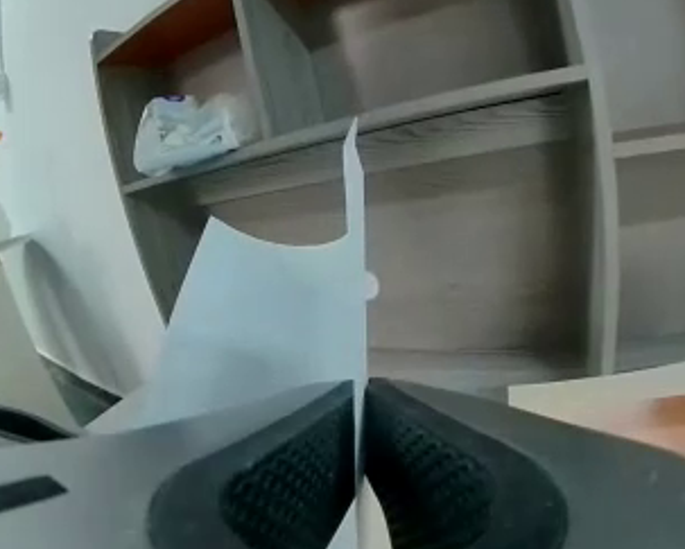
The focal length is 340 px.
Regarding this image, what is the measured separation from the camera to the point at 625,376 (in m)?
0.271

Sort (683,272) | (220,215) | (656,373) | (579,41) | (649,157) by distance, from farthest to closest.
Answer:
(220,215)
(683,272)
(649,157)
(656,373)
(579,41)

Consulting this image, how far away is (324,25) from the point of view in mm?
379

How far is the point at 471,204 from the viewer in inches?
15.90

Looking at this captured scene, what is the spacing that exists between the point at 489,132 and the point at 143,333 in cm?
97.8

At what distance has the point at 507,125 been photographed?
33.5cm

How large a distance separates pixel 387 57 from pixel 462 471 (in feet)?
1.419

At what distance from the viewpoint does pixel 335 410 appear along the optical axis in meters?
0.099

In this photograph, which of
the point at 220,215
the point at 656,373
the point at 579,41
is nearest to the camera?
the point at 579,41

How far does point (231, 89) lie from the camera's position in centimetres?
47.4

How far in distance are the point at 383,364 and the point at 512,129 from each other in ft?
1.222

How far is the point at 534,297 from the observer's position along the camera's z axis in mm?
417

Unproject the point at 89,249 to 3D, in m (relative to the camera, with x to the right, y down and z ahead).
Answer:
(-0.742, -0.048, 0.886)

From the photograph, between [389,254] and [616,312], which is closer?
[616,312]

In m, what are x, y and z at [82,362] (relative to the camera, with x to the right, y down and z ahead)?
(-1.127, 0.419, 1.316)

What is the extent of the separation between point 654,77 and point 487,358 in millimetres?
414

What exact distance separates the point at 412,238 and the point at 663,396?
33.9 cm

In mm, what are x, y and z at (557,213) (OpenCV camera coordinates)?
(259, -67, 362)

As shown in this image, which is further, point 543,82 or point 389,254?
point 389,254

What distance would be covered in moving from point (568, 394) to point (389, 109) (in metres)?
0.318

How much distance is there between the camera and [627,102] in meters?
0.274

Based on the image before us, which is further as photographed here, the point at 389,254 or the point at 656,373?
the point at 389,254

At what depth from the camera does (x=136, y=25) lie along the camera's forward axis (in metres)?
0.356
